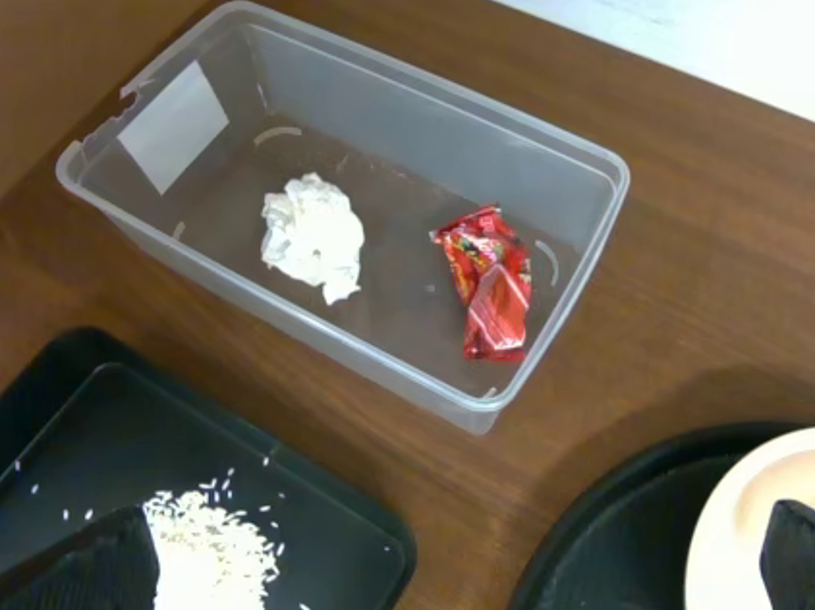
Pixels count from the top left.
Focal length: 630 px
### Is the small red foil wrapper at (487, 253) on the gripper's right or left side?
right

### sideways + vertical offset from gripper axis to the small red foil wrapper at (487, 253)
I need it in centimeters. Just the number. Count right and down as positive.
1.4, 7.8

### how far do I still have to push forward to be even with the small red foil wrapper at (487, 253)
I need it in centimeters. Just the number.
33.2

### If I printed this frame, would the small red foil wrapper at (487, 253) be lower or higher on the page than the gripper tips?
higher

